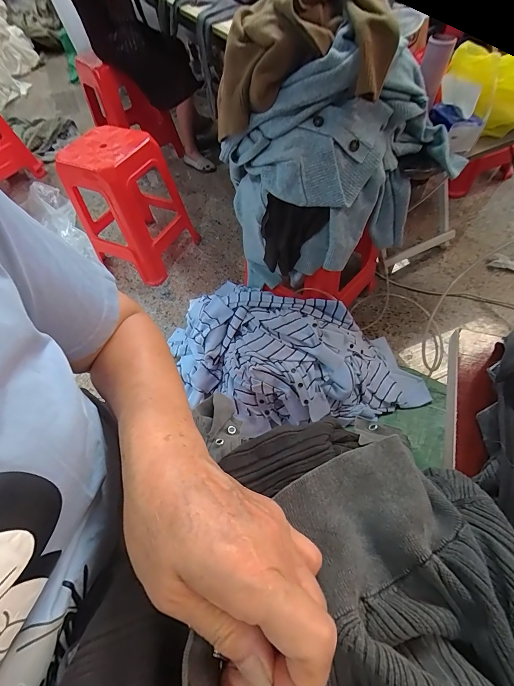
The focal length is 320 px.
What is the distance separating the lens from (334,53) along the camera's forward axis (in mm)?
557

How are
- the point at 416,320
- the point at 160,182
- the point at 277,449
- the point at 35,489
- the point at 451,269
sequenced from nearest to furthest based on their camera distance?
the point at 35,489 → the point at 277,449 → the point at 416,320 → the point at 451,269 → the point at 160,182

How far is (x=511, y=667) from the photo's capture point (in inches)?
6.28

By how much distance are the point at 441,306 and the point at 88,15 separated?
167.4cm

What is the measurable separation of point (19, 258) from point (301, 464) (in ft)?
0.79

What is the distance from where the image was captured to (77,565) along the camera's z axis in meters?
0.20

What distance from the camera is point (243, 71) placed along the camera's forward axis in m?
0.61

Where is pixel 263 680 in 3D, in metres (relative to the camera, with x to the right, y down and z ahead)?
(0.003, 0.148, 0.139)

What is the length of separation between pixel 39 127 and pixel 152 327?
2154mm

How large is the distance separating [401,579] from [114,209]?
1.19 m

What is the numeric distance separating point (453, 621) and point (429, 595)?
1.4 centimetres

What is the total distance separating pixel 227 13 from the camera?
2.574 ft

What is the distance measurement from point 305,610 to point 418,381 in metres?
1.00

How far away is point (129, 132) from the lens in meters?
1.09

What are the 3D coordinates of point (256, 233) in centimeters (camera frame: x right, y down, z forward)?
(-0.1, -31.3, 90.0)

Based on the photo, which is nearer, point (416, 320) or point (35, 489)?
point (35, 489)

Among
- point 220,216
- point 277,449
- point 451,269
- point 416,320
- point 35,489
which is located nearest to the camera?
point 35,489

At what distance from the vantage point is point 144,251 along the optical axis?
121.1 cm

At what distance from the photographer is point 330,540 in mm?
207

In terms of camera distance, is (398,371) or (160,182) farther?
(160,182)

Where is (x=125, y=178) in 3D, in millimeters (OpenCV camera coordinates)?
(-437, -547, 1050)

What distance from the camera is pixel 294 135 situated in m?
0.67
